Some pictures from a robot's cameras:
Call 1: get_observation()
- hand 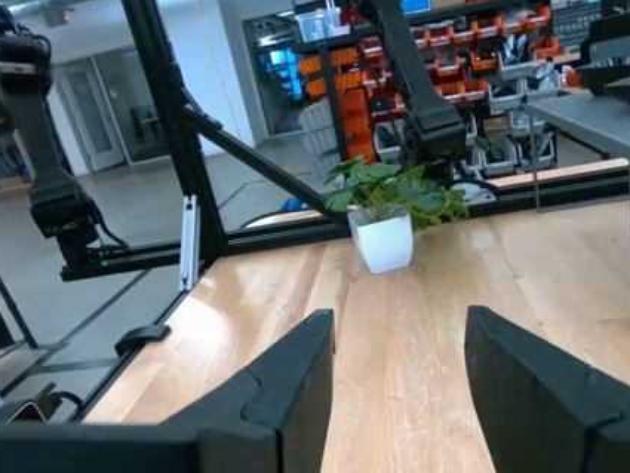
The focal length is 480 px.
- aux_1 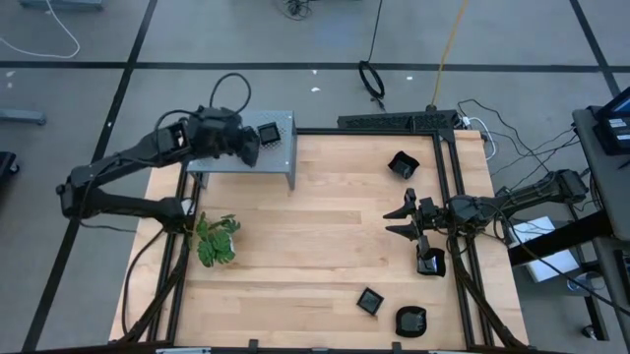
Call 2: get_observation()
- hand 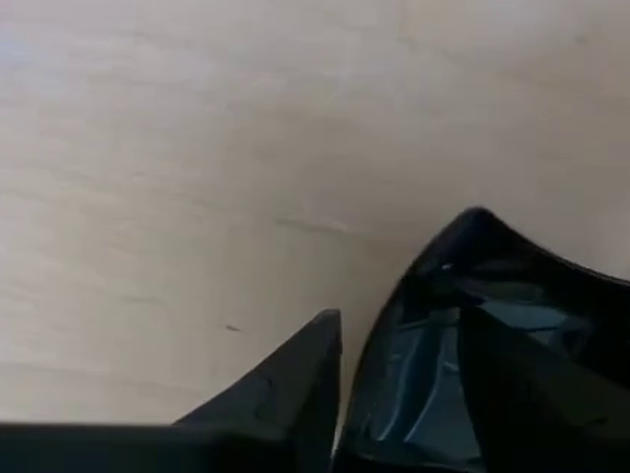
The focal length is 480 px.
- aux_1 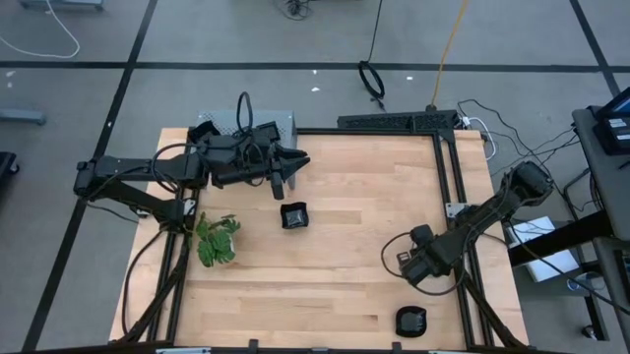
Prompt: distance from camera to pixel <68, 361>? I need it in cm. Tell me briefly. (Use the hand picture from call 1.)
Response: Roughly 225 cm.

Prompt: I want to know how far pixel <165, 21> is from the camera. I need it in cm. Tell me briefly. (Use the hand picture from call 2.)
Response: Maybe 11 cm.

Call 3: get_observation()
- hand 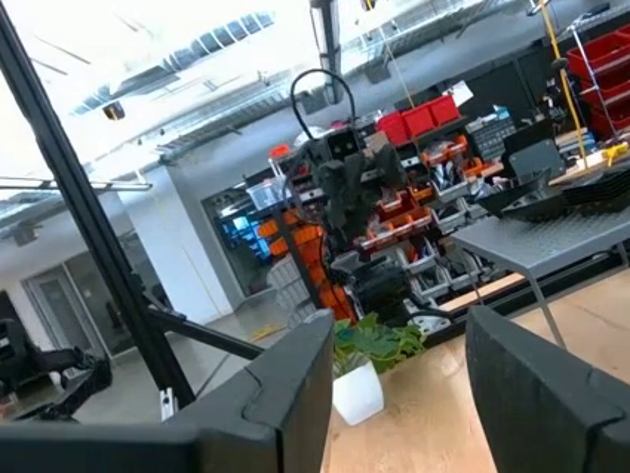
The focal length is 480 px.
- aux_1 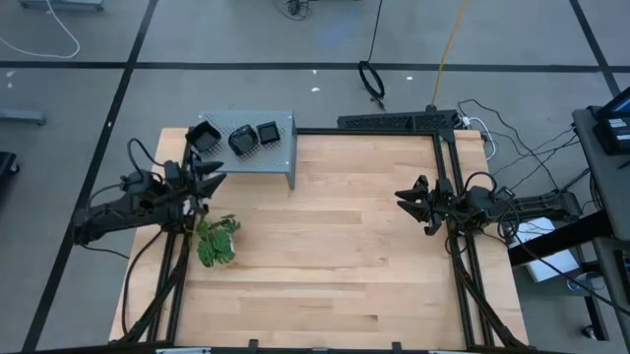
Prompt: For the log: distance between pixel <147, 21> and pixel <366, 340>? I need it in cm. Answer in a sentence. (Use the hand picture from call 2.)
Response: I get 9 cm.

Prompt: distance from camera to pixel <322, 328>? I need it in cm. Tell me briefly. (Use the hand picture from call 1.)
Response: Close to 9 cm.

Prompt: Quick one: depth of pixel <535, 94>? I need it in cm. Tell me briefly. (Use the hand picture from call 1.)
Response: Depth: 196 cm.

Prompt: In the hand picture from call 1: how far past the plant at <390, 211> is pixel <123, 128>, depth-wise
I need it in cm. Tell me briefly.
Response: Around 403 cm, I think.

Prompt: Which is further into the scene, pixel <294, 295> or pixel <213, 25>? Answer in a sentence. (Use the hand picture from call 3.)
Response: Pixel <213, 25> is the farther one.

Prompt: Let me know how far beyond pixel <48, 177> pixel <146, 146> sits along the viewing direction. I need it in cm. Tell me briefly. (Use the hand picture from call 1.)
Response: Around 387 cm deeper.

